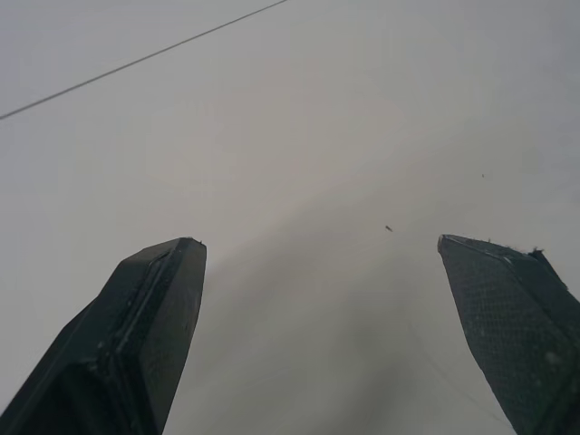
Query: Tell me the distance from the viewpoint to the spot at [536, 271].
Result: About 6.8 cm.
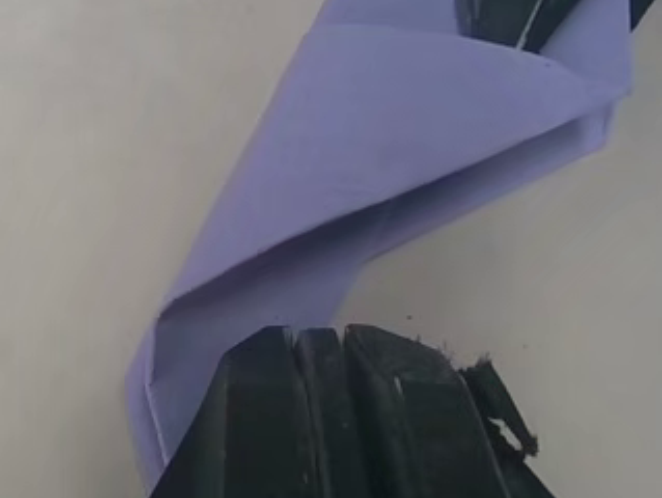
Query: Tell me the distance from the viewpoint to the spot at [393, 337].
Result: About 8.3 cm.
